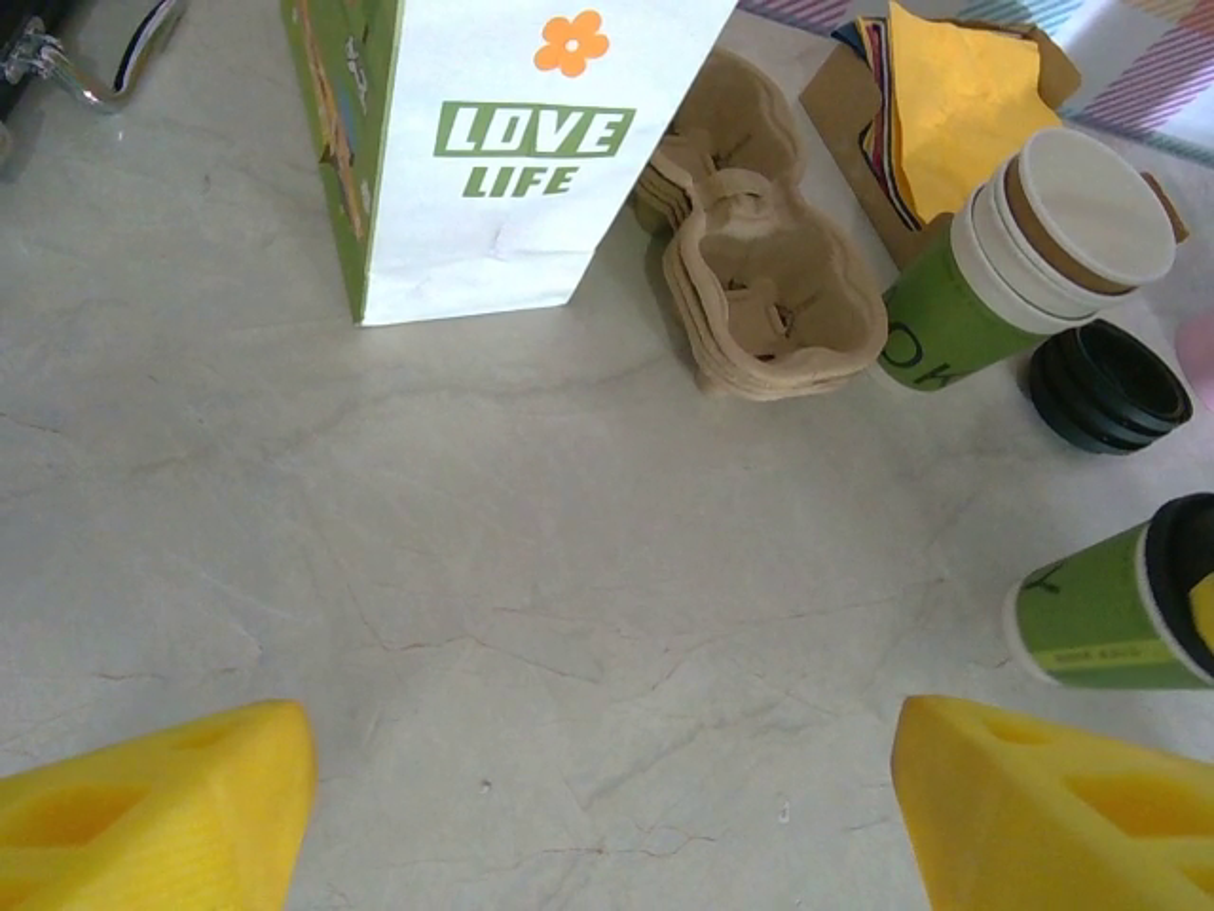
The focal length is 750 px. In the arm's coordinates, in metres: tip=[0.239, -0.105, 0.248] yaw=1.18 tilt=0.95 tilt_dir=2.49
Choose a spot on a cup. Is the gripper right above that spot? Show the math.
Cup: at (1103, 617)
Going straight down, the gripper lands at: (397, 788)
Gap right in the picture: about 0.304 m
Gap up in the picture: about 0.071 m
Picture right, in the arm's axes = (cos(yaw), sin(yaw)) = (cos(1.18), sin(1.18)) = (0.381, 0.925)
Picture up, in the arm's axes = (-sin(yaw), cos(yaw)) = (-0.925, 0.381)
Move = gap right * picture right + gap up * picture up = 0.304 * (0.381, 0.925) + 0.071 * (-0.925, 0.381) = (0.050, 0.308) m
Target = tip + move = (0.239, -0.105) + (0.050, 0.308) = (0.289, 0.203) m
Length of the move = sqrt(0.050^2 + 0.308^2) = 0.312 m
Lined up (within 0.02 m)? 0.312 >= 0.02, so no
